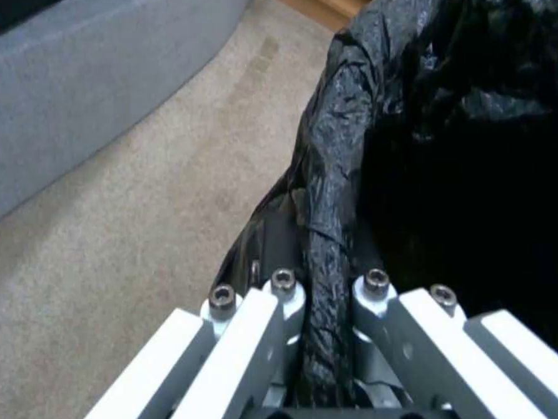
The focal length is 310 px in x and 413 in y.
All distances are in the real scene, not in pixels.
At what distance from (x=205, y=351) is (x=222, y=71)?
70.8 centimetres

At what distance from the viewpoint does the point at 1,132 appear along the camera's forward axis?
14.37 inches

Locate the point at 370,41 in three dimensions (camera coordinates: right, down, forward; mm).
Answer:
(40, -55, 131)

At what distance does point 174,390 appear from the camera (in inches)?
2.76

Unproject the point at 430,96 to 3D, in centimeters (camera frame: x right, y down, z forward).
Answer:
(8.1, -4.6, 16.2)

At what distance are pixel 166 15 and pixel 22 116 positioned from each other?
0.252 m

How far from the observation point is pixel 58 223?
0.441 meters

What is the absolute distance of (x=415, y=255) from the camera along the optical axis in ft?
0.752

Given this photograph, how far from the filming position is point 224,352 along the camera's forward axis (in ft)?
0.231

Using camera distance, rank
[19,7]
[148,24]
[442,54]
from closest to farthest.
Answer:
[442,54], [19,7], [148,24]

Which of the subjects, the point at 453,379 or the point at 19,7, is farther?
the point at 19,7

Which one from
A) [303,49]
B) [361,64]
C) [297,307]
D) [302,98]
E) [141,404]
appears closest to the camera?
[141,404]

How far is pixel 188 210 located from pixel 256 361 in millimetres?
465

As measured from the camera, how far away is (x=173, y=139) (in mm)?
579

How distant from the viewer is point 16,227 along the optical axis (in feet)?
1.381

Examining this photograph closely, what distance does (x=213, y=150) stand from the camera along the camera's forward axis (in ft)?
1.946

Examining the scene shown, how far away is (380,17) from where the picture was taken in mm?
136

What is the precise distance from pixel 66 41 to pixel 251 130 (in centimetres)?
34.0

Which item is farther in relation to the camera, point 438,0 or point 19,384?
point 19,384

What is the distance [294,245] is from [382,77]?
0.242 ft

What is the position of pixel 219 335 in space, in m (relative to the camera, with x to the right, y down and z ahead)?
(-0.017, 0.027, 0.087)

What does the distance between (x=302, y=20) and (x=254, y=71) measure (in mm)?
315

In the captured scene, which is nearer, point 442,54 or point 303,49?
point 442,54
